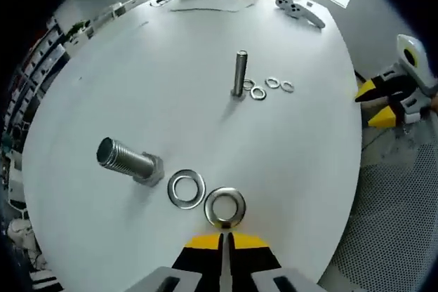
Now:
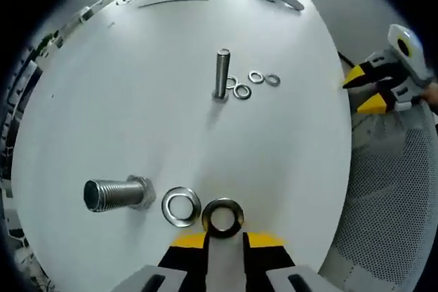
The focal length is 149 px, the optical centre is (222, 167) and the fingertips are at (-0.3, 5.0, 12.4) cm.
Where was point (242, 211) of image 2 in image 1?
[244, 204]
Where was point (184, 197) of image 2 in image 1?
[191, 180]
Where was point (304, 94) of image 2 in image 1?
[317, 102]
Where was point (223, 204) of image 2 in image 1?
[227, 193]
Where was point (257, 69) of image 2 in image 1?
[275, 76]
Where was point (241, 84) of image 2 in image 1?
[258, 87]
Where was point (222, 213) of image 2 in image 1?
[225, 203]
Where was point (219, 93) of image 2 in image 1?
[236, 91]
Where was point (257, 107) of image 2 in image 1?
[272, 109]
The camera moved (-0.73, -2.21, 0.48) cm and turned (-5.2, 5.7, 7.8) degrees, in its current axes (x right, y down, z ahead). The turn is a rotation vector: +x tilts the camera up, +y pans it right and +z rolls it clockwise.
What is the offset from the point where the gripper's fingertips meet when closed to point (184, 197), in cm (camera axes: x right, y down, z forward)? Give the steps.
Match in image 1: (191, 180)
Lens distortion: small
Without the rotation = (191, 180) rotated by (5.2, -5.7, -7.8) degrees = (177, 172)
Parallax in y = 172 - 197 = -25 px
Pixels from centre = 172 - 167 = 5 px
Depth = (focal length * move down - pixels from centre * move ahead) / parallax = (149 * (-2.21) - 5 * 0.48) / (-25) = (-329.29 - 2.4) / (-25) = -331.69 / (-25) = 13.3 cm
Right of the camera = (x - centre x) * depth / focal length = (184 - 222) * 13.3 / 149 = -3.4 cm
Down from the camera = (y - centre y) * depth / focal length = (197 - 167) * 13.3 / 149 = 2.7 cm
From the fingertips = (right, down, depth) - fingertips = (-3.4, 2.7, 13.3) - (-0.3, 5.0, 12.4) = (-3.1, -2.3, 0.9) cm
Would the fingertips close on that exact spot? no
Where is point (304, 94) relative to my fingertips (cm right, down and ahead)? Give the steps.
Match in image 1: (317, 102)
Lens distortion: too large to triangulate
Depth by eye: about 15.0 cm
Right of the camera: about 10.3 cm
Down from the camera: about -9.2 cm
From the fingertips = (right, down, depth) - fingertips = (10.3, -9.2, 15.0) - (-0.3, 5.0, 12.4) = (10.6, -14.2, 2.6) cm
Would the fingertips close on that exact spot? no
